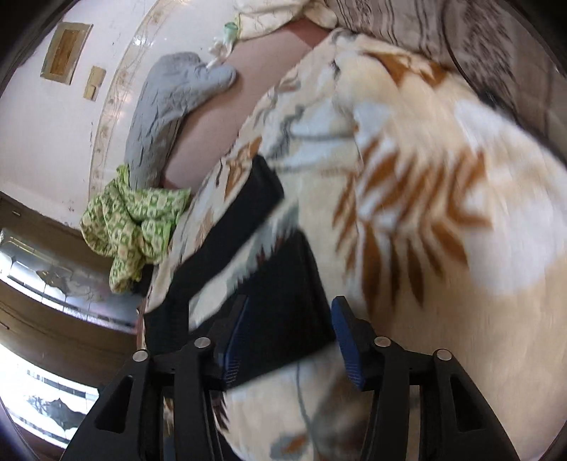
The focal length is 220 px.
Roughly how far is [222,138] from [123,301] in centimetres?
128.3

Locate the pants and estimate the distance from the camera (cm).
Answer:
[283,304], 18.3 cm

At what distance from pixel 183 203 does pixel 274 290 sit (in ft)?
1.896

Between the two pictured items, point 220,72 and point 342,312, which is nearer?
point 342,312

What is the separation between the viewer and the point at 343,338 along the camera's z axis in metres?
0.090

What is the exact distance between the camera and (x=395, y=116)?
0.112 meters

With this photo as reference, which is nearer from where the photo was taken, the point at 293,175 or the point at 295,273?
the point at 295,273

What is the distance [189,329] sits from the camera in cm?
34.5

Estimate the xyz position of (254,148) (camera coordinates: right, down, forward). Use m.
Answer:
(-0.067, -0.186, 0.390)

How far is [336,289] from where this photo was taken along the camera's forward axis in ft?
0.500

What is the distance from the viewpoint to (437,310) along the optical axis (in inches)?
3.60

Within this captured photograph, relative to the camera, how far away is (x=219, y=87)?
1.417 ft

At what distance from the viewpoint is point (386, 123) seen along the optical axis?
0.388 ft

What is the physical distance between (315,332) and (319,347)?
0.48 inches

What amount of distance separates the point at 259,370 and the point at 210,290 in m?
0.181

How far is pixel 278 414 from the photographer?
0.150 metres

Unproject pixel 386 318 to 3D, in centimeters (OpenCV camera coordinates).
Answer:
(5.6, 4.2, 11.3)

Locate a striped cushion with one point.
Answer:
(425, 28)

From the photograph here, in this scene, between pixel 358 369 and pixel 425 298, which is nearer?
pixel 358 369
